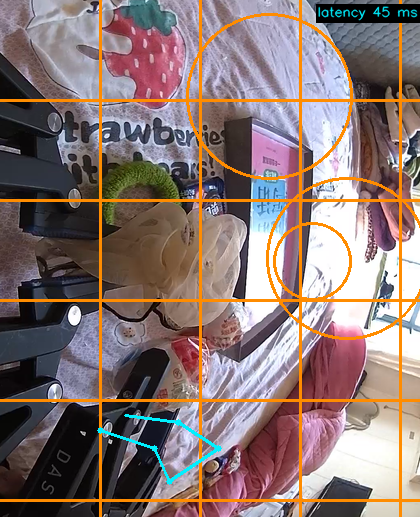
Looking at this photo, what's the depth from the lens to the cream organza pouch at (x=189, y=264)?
3.6 in
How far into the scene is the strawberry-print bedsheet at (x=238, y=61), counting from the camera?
9.4 in
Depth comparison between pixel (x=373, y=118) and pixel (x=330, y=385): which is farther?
Pixel (x=373, y=118)
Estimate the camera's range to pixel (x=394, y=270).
98.8 in
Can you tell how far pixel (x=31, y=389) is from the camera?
1.9 in
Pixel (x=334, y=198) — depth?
24.6 in
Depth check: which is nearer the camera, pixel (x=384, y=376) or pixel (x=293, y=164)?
Pixel (x=293, y=164)
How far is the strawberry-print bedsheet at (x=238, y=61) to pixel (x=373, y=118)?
46.8 in
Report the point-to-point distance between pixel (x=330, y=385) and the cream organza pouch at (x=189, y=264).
38.7 in
